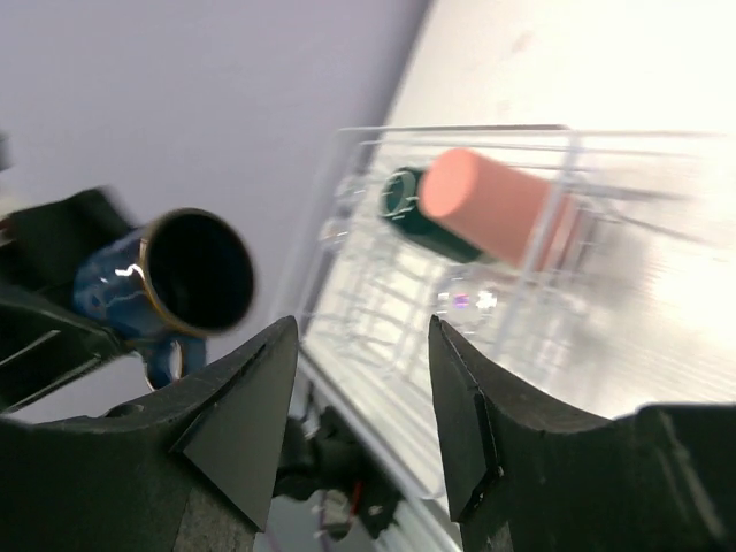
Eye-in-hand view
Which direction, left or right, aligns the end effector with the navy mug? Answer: left
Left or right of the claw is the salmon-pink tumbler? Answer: right
